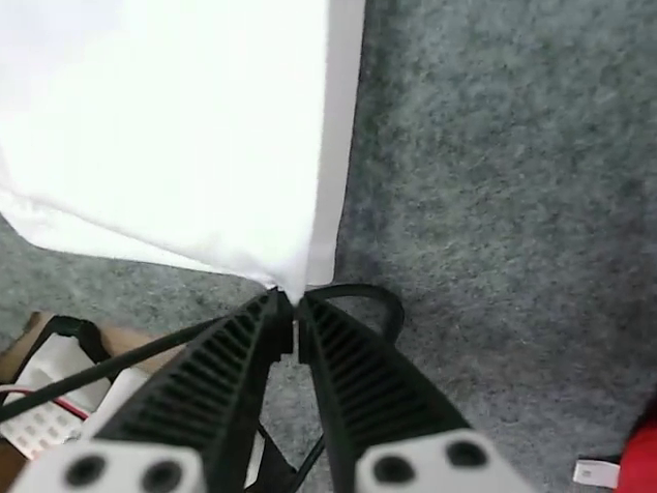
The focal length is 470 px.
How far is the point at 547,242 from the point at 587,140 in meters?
0.030

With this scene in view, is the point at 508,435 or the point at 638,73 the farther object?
the point at 508,435

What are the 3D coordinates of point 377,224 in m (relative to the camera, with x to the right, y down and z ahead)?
(0.014, -0.007, 0.138)

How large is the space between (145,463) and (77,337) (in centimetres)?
12.5

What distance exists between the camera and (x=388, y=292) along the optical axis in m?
0.150

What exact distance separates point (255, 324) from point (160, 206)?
0.053 m

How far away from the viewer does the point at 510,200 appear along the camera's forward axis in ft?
0.423

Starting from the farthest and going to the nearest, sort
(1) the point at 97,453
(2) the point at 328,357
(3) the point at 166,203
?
(3) the point at 166,203 > (2) the point at 328,357 > (1) the point at 97,453

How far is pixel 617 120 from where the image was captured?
115mm

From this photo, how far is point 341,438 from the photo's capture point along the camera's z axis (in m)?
0.085

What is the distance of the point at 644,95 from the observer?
11.1 centimetres

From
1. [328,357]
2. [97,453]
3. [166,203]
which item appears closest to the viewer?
[97,453]

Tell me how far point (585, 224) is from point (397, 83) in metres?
0.064

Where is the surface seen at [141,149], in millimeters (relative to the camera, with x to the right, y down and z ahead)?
(-54, -28, 136)

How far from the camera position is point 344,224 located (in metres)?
0.139

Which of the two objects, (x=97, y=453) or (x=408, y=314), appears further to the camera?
(x=408, y=314)

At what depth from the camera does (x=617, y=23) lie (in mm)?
104

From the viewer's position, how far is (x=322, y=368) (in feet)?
0.331

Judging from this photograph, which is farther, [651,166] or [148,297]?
[148,297]

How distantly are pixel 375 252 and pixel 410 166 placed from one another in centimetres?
2.9

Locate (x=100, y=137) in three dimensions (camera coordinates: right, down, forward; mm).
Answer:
(-66, -32, 136)

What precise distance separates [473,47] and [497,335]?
0.089 meters

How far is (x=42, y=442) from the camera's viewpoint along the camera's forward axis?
19.0 centimetres
